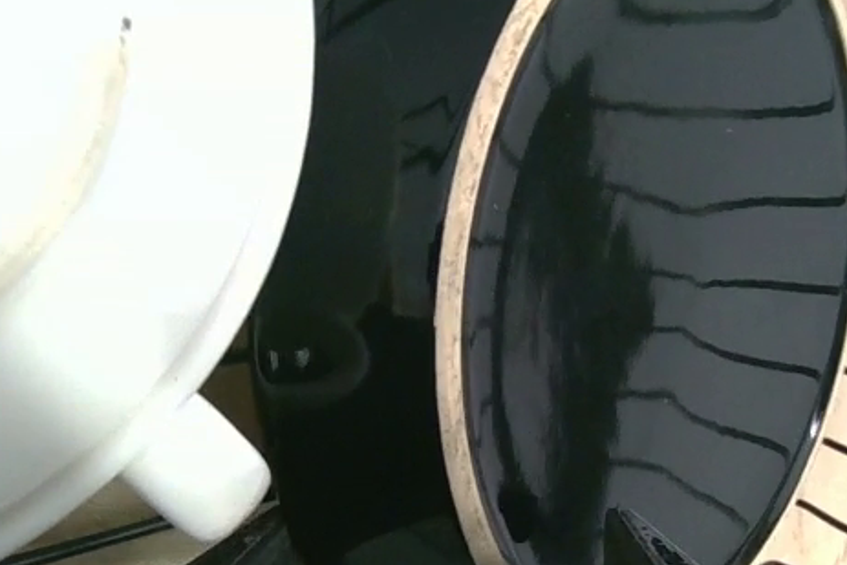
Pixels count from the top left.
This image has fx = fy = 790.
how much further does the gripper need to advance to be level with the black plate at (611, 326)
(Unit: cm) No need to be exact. 4 centimetres
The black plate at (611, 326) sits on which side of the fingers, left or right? right
